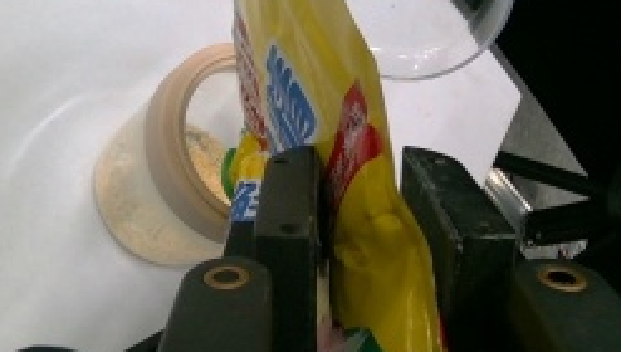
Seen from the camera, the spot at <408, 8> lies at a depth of 20.7 cm.
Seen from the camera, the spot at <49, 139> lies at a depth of 25.6 cm.
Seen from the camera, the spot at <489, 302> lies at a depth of 8.1 cm.
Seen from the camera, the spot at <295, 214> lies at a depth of 8.5 cm.
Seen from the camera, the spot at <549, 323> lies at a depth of 6.6 cm.
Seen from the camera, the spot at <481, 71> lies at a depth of 46.5 cm.
